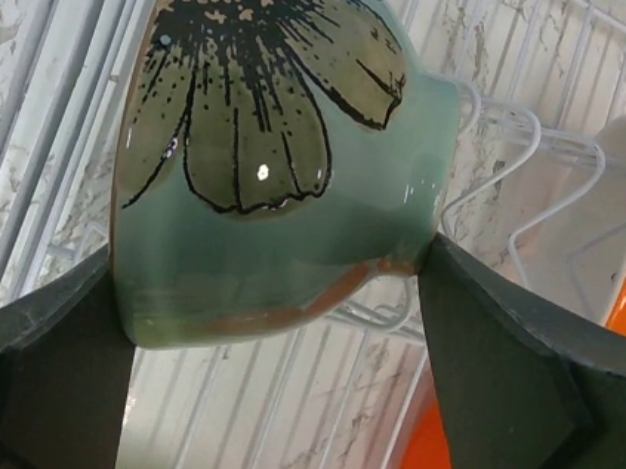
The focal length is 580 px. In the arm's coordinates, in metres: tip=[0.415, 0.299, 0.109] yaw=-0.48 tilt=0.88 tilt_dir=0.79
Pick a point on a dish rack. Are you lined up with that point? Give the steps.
Dish rack: at (289, 423)
Spot straight below the gripper: (281, 246)
Gap right in the picture ≈ 0.036 m
Gap up in the picture ≈ -0.098 m
Picture right, in the arm's axes = (cos(yaw), sin(yaw)) = (cos(-0.48), sin(-0.48)) = (0.887, -0.462)
Picture up, in the arm's axes = (-sin(yaw), cos(yaw)) = (0.462, 0.887)
Move = gap right × picture right + gap up × picture up = 0.036 × (0.887, -0.462) + (-0.098) × (0.462, 0.887) = (-0.013, -0.104) m
Target = tip + move = (0.415, 0.299) + (-0.013, -0.104) = (0.402, 0.195) m
Length of the move = √((-0.013)² + (-0.104)²) = 0.105 m
Lined up (within 0.02 m)? 0.105 ≥ 0.02, so no
